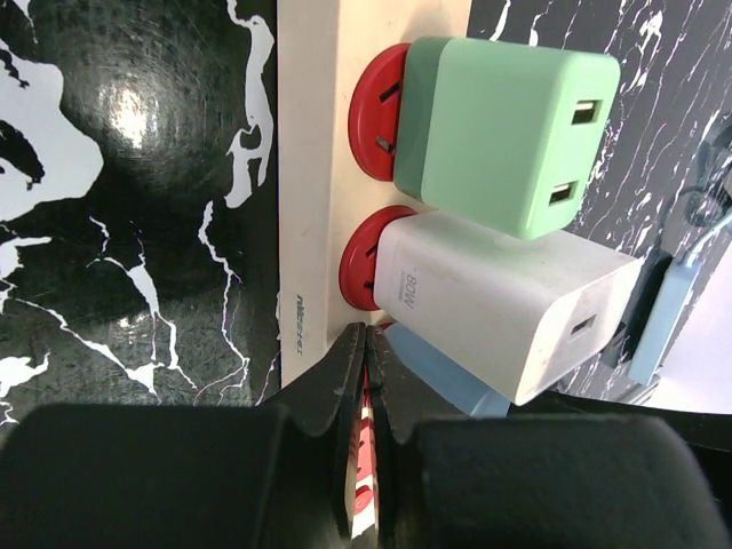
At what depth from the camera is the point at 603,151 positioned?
0.279 m

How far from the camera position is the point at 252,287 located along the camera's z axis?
0.154 metres

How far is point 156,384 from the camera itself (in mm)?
146

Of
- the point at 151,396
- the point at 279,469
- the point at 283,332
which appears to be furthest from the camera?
the point at 283,332

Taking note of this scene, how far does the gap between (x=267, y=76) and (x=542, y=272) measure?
9.2 centimetres

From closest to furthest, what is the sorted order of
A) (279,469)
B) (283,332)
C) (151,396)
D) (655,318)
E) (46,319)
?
1. (279,469)
2. (46,319)
3. (151,396)
4. (283,332)
5. (655,318)

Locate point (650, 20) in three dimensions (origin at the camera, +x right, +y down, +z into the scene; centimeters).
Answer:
(15.8, -14.5, 24.7)

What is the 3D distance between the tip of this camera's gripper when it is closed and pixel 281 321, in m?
0.035

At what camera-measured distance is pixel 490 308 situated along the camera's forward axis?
10.9 cm

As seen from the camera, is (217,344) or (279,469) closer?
(279,469)

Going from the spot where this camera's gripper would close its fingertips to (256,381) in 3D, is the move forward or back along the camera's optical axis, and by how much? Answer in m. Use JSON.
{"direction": "forward", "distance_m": 0.025}

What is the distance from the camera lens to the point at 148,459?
0.102 feet

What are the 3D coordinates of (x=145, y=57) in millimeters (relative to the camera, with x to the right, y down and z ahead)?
(-53, -53, 105)

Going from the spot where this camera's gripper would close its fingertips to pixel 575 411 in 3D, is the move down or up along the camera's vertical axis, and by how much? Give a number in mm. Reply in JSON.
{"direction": "down", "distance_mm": 23}

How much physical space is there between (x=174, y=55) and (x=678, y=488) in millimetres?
125

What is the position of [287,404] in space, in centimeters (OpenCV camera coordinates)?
(-1.5, 2.3, 8.2)

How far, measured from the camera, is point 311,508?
0.048 metres

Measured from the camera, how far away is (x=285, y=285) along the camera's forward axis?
0.156 m

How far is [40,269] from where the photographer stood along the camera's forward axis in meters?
0.110

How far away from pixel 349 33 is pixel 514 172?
5.0 cm

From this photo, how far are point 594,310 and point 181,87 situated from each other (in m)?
0.122

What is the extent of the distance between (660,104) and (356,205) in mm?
288

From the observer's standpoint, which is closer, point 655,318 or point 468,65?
point 468,65

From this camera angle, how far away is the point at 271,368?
0.176m

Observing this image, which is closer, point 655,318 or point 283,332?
point 283,332

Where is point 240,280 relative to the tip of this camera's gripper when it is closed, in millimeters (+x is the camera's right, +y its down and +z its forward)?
(-41, -19, 0)

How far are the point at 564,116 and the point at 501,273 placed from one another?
0.124 ft
